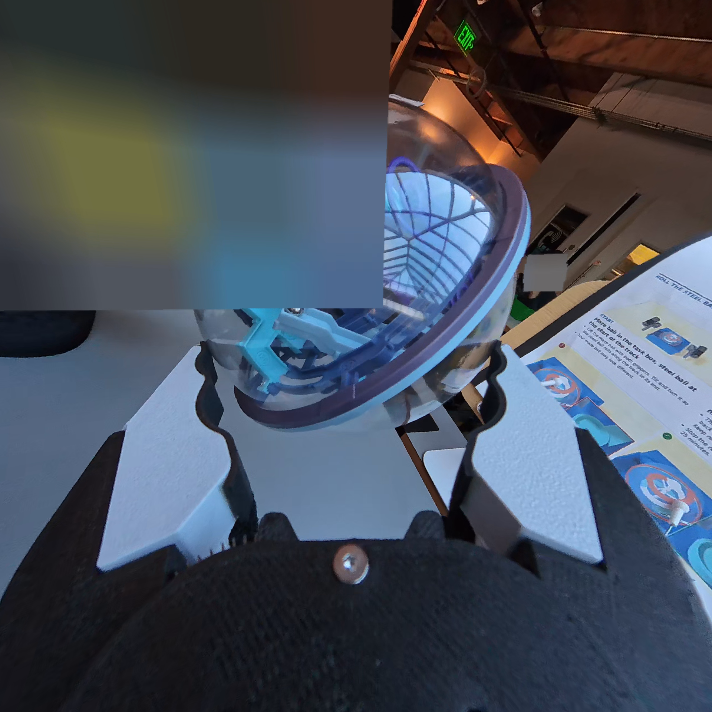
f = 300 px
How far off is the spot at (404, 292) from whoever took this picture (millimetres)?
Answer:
I'd estimate 100 millimetres.
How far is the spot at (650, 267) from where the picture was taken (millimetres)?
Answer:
It's about 352 millimetres away.
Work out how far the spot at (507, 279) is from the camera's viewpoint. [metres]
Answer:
0.095 metres.
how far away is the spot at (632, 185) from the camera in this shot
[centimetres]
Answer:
363.0 centimetres, roughly.
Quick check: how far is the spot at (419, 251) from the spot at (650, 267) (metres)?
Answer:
Roughly 0.416 metres.
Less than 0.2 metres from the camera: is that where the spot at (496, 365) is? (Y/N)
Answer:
Y
